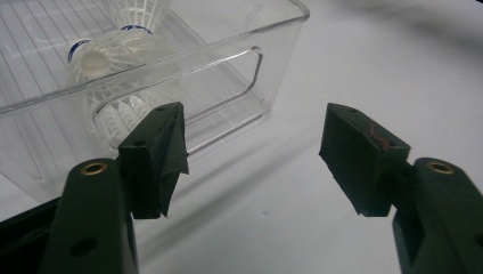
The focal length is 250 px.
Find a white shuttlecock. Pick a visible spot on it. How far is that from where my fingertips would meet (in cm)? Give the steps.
Where the fingertips would meet: at (252, 126), depth: about 10.8 cm
White shuttlecock: at (133, 14), depth: about 18.1 cm
Ahead = object depth - fingertip depth = 18.1 - 10.8 = 7.3 cm
Right of the fingertips: about -8.4 cm
Down from the fingertips: about -8.6 cm
Straight-line distance = sqrt(ahead^2 + right^2 + down^2) = sqrt(7.3^2 + (-8.4)^2 + (-8.6)^2) = 14.1 cm
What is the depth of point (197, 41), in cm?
23.5
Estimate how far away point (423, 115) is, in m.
0.227
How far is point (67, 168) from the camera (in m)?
0.139
